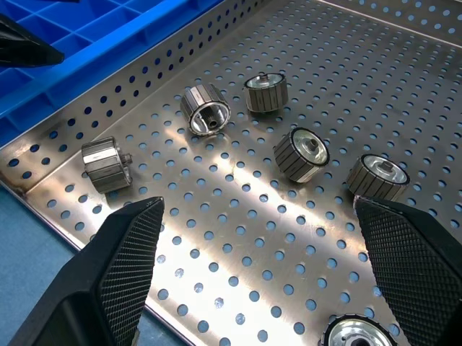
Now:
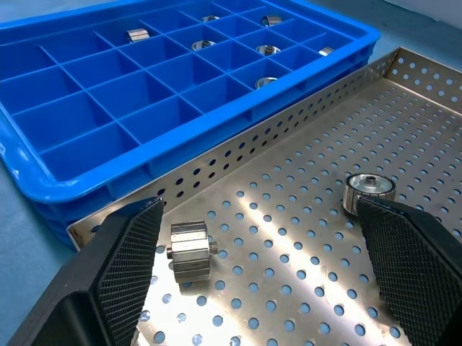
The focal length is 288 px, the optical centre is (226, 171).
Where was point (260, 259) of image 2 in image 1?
[177, 163]
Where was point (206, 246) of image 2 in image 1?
[115, 154]
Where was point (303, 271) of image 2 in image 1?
[215, 165]
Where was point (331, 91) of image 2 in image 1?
[229, 7]
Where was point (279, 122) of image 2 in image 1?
[178, 43]
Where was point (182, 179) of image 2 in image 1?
[90, 107]
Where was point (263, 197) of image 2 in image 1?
[176, 114]
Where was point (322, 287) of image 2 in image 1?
[231, 174]
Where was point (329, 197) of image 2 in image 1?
[236, 104]
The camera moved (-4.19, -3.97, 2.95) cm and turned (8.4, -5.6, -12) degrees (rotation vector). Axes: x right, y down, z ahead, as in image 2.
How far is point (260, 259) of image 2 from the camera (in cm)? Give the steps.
Match in image 1: (177, 163)
Lens distortion: small
Without the rotation = (177, 163) rotated by (-8.4, 5.6, 12) degrees = (204, 198)
Disparity in y = 198 - 259 = -61 px
Pixels from centre = 198 - 171 = 27 px
Depth = (focal length × move down - pixels from centre × move ahead) / disparity = (288 × (-3.97) - 27 × 2.95) / (-61) = (-1143.36 - 79.65) / (-61) = -1223.01 / (-61) = 20.0 cm
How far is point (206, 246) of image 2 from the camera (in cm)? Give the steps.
Match in image 1: (115, 154)
Lens distortion: small
Without the rotation = (115, 154) rotated by (-8.4, 5.6, 12) degrees = (148, 177)
Disparity in y = 177 - 246 = -69 px
Pixels from centre = 177 - 171 = 6 px
Depth = (focal length × move down - pixels from centre × move ahead) / disparity = (288 × (-3.97) - 6 × 2.95) / (-69) = (-1143.36 - 17.7) / (-69) = -1161.06 / (-69) = 16.8 cm
